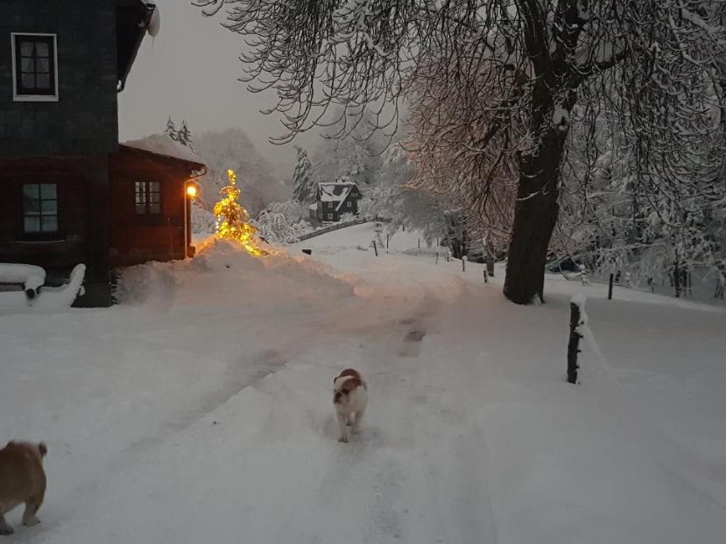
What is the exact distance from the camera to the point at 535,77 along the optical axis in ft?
41.2

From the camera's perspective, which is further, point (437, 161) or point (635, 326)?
point (437, 161)

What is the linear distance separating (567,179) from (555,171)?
2.67m

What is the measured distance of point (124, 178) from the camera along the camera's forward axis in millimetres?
19428

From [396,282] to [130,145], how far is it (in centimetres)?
1114

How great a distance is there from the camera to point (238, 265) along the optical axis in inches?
793

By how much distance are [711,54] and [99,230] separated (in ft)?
44.4

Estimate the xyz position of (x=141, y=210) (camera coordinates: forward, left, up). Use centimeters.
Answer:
(1983, 732, 204)

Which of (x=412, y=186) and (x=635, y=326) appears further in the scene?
(x=412, y=186)

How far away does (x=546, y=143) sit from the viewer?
47.6ft

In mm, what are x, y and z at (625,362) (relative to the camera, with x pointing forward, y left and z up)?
(9987, -4004, -1395)

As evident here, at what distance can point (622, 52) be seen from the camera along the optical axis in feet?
36.6

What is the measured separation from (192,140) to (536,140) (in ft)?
213

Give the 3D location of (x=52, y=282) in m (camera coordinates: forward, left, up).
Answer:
(15.39, 8.08, -0.29)

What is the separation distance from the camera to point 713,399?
317 inches

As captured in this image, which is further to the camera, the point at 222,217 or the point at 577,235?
the point at 222,217

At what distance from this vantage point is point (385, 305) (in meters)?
16.7

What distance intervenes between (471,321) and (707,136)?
18.0ft

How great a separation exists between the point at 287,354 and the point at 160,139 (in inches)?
462

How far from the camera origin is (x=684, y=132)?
11.2 meters

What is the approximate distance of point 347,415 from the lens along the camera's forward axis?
642 centimetres

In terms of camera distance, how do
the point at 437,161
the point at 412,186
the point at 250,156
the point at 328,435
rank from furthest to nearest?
the point at 250,156, the point at 412,186, the point at 437,161, the point at 328,435

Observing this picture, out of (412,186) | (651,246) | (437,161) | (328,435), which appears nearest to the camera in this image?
(328,435)
